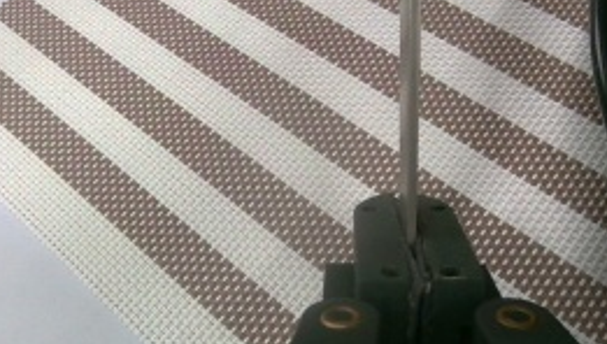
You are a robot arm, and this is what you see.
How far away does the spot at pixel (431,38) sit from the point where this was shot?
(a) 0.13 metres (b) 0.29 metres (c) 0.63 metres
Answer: (a)
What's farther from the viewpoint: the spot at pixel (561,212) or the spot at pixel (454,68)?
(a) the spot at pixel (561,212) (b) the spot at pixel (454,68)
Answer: (b)
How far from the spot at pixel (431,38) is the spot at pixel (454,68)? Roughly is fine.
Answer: 0.01 metres.
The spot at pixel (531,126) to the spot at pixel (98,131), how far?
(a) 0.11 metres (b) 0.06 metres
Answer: (a)
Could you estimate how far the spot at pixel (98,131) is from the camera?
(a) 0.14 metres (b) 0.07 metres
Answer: (a)
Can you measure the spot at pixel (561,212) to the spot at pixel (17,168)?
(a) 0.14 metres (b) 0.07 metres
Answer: (a)
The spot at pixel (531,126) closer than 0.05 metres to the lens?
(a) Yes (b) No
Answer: (b)
